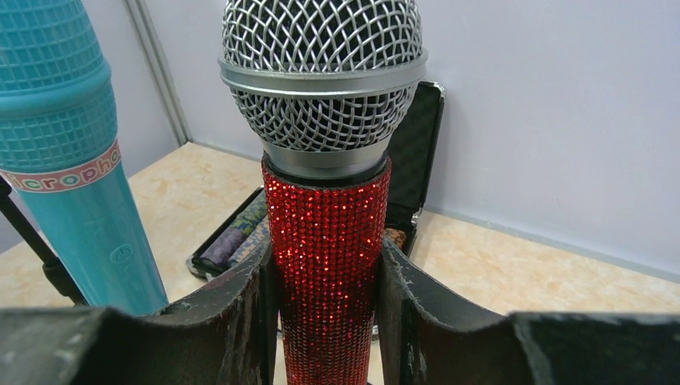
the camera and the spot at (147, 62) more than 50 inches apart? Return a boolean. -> false
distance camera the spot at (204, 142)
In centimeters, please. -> 88.8 centimeters, roughly.
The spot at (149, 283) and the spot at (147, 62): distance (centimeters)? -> About 77.3 centimeters, straight-line.
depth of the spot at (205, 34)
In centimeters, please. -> Somewhere near 68.9 centimeters.
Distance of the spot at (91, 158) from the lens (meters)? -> The spot at (91, 158) sits about 0.116 meters away.
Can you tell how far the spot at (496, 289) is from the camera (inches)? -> Looks like 19.2 inches.
